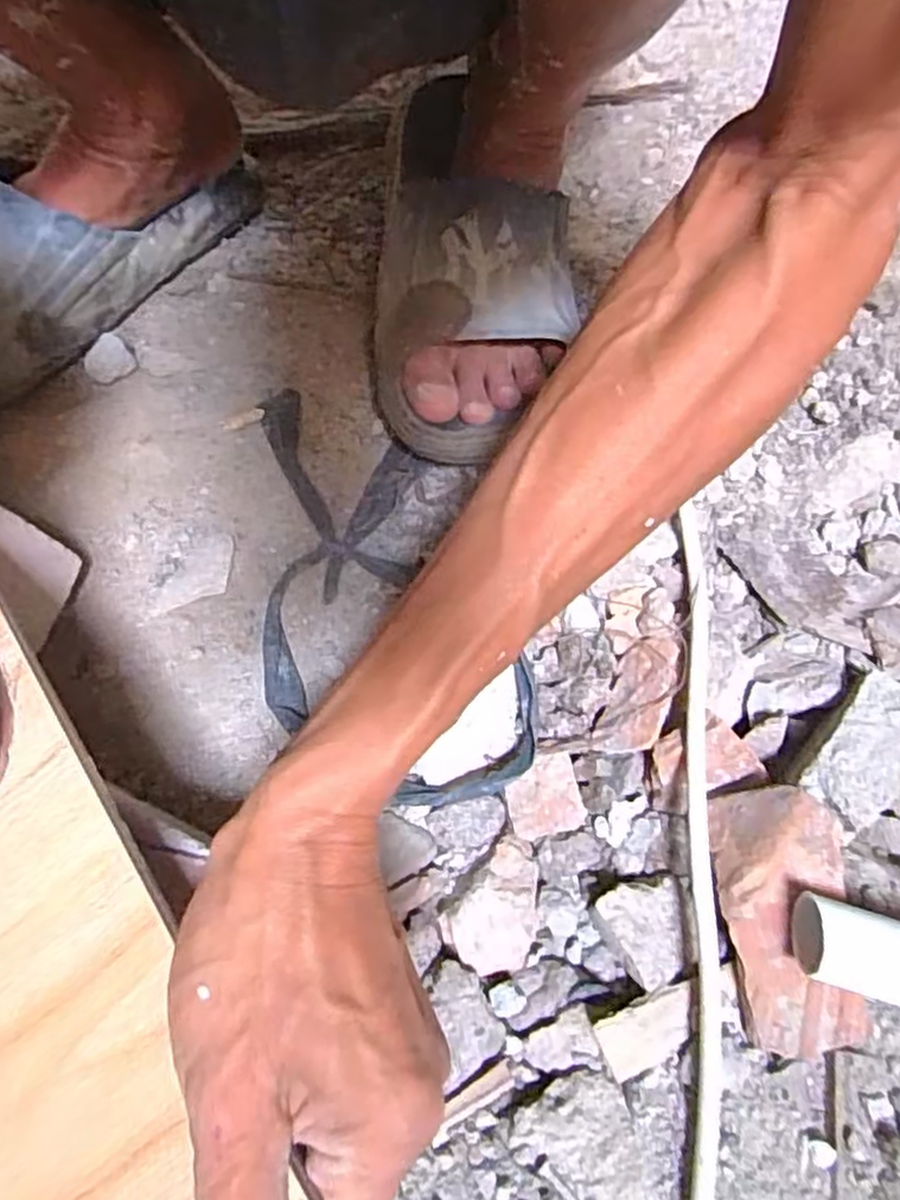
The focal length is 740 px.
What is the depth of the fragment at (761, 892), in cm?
32.8
